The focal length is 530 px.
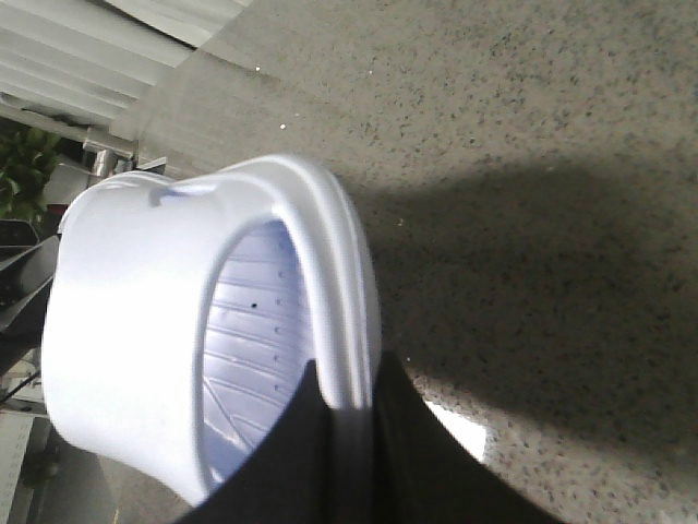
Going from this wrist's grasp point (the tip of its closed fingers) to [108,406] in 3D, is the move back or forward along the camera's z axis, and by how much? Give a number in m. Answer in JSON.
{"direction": "forward", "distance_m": 0.019}

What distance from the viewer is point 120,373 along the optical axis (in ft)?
0.436

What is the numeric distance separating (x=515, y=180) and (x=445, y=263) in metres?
0.054

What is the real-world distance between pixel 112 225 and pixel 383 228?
0.647ft

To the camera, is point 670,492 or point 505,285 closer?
point 670,492

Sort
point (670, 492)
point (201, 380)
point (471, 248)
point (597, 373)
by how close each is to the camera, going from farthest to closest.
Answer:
point (471, 248) > point (597, 373) > point (670, 492) > point (201, 380)

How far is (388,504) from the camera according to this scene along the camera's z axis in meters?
0.064

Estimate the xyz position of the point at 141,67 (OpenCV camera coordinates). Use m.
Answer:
(-0.408, -0.353, 1.037)

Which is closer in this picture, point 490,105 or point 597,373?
point 597,373

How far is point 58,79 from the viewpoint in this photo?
1263mm

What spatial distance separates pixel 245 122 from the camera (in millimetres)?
588

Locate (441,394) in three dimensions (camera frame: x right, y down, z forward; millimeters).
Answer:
(42, 68, 255)

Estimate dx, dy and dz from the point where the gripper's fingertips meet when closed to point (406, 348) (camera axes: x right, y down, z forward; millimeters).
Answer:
(27, 20, 165)

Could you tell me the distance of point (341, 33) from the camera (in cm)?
44.6

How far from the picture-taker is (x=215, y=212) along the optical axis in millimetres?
131

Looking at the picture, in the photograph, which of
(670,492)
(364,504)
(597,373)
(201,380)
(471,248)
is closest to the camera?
(364,504)

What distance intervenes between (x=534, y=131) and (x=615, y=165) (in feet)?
0.156

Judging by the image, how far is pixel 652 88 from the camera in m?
0.208

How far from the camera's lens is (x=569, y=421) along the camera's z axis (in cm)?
20.0

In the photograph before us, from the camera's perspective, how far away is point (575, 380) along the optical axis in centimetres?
20.3

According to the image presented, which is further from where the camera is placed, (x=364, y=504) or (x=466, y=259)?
(x=466, y=259)

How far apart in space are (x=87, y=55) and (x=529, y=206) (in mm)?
1063

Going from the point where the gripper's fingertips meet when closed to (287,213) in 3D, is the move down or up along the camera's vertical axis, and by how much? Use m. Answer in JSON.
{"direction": "up", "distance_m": 0.040}

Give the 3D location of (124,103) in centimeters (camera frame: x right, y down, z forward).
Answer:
(-55.9, -36.1, 131.8)

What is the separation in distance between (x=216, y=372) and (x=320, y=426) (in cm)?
9.5

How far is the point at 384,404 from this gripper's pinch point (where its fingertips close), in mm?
28

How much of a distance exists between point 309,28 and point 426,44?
20.4 centimetres
